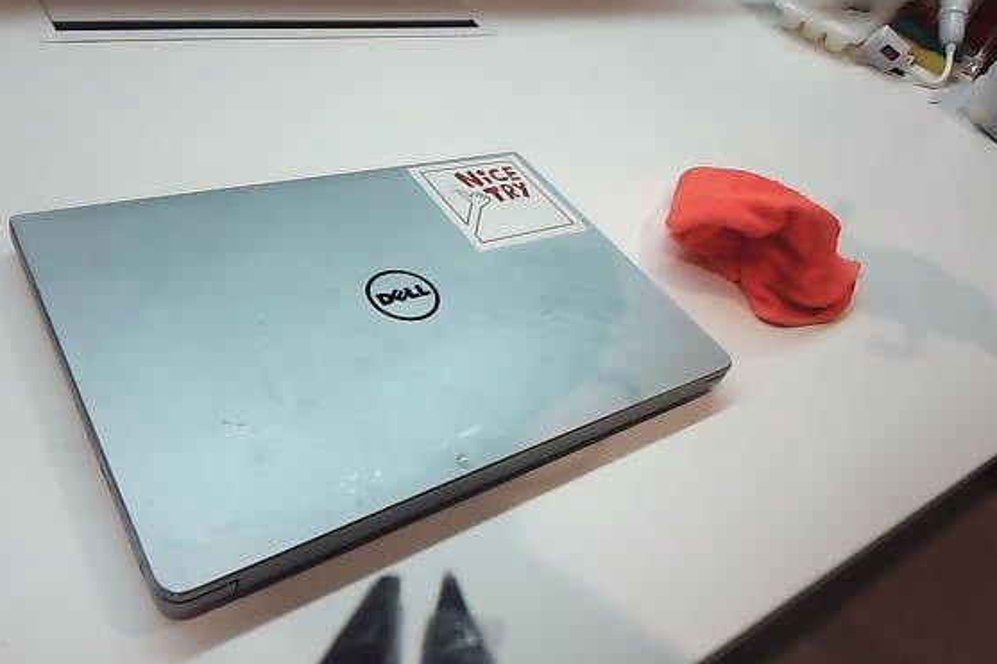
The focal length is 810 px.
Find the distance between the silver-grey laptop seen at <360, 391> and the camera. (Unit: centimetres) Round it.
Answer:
Depth: 38 centimetres.
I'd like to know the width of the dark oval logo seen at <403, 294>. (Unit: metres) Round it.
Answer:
It measures about 0.04 metres.
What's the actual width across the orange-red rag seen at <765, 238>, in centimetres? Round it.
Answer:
Close to 8 centimetres.
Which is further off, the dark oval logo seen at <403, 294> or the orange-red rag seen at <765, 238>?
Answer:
The more distant is the orange-red rag.
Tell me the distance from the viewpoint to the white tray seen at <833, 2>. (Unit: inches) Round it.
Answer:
Its depth is about 40 inches.
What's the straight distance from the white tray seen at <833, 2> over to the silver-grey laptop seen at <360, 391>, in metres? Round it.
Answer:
Estimated: 0.90 metres.
